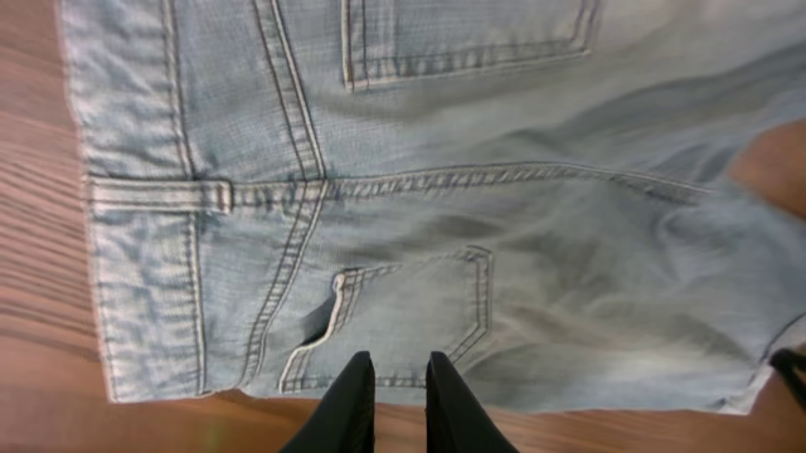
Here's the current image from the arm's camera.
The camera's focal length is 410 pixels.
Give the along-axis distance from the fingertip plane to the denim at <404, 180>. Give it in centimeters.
15.8

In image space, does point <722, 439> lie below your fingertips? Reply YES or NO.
YES

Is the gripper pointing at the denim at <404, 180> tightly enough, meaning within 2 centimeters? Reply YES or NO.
YES

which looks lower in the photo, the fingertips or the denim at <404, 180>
the fingertips

